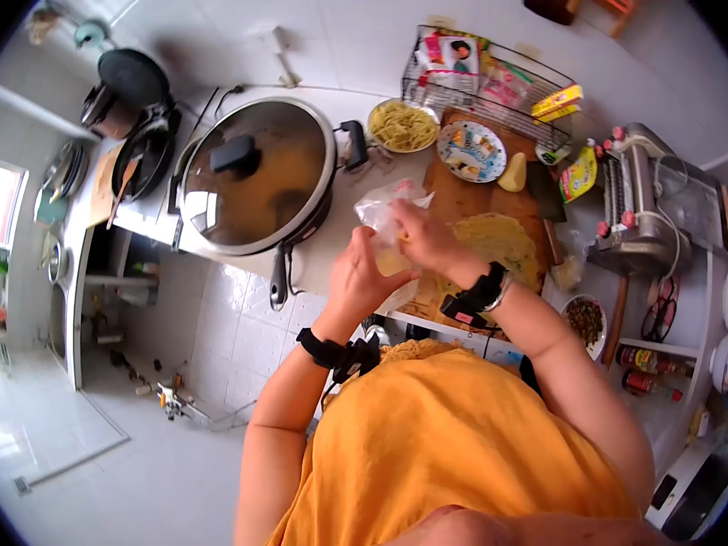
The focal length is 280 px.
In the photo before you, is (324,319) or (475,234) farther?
(475,234)

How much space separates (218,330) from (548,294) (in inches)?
62.39

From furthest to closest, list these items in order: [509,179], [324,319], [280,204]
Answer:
[509,179]
[280,204]
[324,319]

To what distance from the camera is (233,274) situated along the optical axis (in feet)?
4.933

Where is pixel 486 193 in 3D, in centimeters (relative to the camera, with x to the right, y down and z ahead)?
(30.5, -20.0, 63.3)

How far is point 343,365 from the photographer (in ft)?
1.230

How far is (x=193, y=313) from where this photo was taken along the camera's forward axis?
1.472m

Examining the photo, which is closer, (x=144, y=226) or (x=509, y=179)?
(x=509, y=179)

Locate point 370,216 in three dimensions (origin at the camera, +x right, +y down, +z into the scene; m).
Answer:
(0.010, -0.089, 0.435)

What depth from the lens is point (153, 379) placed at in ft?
4.037

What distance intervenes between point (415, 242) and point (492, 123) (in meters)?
0.513

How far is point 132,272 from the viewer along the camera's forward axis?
53.52 inches

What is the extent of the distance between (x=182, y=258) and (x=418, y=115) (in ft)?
4.978

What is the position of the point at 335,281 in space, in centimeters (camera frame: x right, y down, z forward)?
(-3.8, 1.1, 36.9)

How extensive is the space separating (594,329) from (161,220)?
4.664 feet

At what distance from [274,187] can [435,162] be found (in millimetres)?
388

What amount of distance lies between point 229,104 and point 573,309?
1.217 metres

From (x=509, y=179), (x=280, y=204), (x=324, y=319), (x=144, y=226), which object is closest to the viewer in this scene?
(x=324, y=319)

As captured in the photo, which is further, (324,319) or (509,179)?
(509,179)

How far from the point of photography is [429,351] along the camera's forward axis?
0.434 metres

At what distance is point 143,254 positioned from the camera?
1347 millimetres

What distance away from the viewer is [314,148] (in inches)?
21.42

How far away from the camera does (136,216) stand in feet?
2.715
